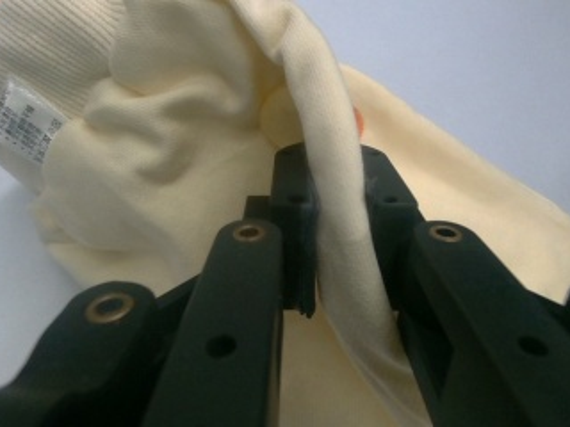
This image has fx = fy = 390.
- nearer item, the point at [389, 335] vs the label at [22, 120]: point at [389, 335]
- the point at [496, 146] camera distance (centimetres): 24.6
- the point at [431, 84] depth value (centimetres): 25.6
